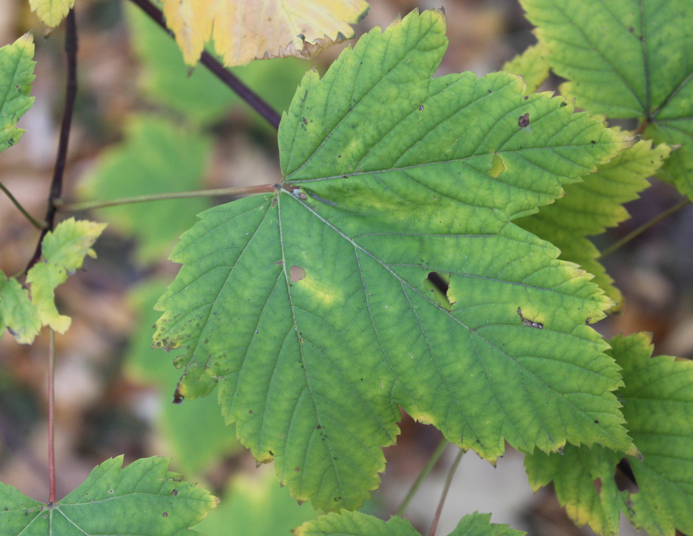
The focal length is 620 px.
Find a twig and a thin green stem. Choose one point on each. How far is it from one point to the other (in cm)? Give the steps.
Twig: pixel (64, 129), depth ≈ 14.1 cm
Thin green stem: pixel (161, 197), depth ≈ 12.8 cm
Difference in the image plane ≈ 3.1 cm
Depth difference = 14.1 - 12.8 = 1.3 cm
Straight-line distance = sqrt(difference in the image plane^2 + depth difference^2) = sqrt(3.1^2 + 1.3^2) = 3.4 cm
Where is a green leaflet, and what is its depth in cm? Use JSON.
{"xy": [369, 264], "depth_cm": 12.0}
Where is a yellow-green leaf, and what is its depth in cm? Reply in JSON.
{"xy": [597, 209], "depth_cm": 13.3}
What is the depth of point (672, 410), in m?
0.123
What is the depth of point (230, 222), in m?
0.120
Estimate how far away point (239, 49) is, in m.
0.116
